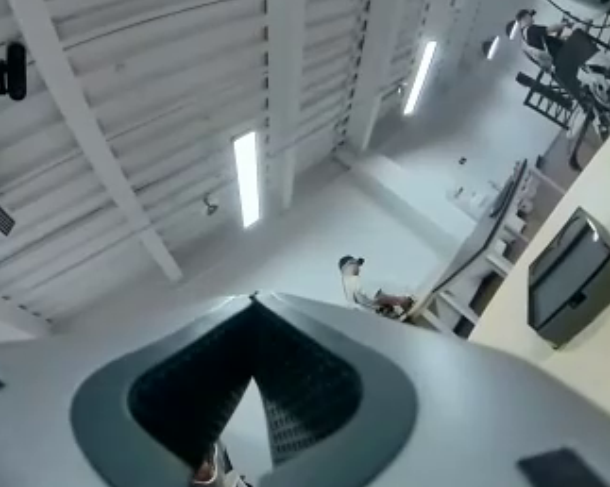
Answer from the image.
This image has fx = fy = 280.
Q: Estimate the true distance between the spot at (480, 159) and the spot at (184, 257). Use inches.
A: approx. 195.1in
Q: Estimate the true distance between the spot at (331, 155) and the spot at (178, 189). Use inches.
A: approx. 102.6in
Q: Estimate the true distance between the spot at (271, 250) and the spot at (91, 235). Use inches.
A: approx. 81.0in
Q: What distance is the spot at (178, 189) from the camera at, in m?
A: approx. 2.546m
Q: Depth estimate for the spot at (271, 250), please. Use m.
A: approx. 3.623m
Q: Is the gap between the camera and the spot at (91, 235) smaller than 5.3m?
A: yes
